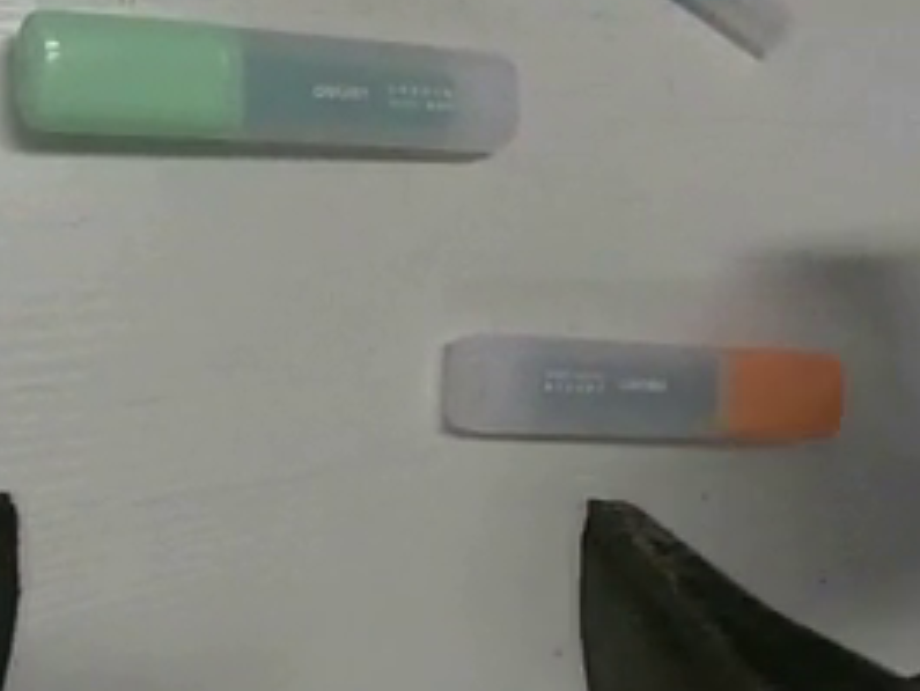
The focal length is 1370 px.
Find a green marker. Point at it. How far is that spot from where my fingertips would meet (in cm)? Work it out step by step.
Where the fingertips would meet: pixel (292, 528), depth ~ 14.9 cm
Green marker: pixel (95, 74), depth ~ 27.1 cm
Forward = object depth - fingertip depth = 27.1 - 14.9 = 12.2 cm
Right of the fingertips ~ -4.4 cm
Down from the fingertips ~ -7.6 cm
Distance = sqrt(forward**2 + right**2 + down**2) = sqrt(12.2**2 + (-4.4)**2 + (-7.6)**2) = 15.0 cm
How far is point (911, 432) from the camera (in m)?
0.41
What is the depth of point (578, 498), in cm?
34.9
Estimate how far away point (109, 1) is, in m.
0.29
